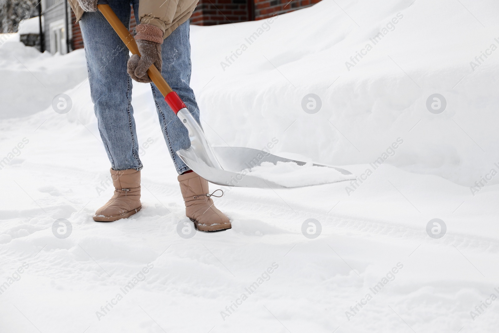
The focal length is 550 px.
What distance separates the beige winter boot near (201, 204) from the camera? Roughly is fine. Close to 197 cm.
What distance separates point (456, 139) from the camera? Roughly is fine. Close to 214 cm.
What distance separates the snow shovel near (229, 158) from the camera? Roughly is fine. Close to 201 cm.
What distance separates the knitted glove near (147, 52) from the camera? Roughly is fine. Close to 179 cm.
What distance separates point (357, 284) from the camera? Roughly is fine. Close to 157 cm.
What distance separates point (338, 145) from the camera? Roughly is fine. Close to 243 cm.
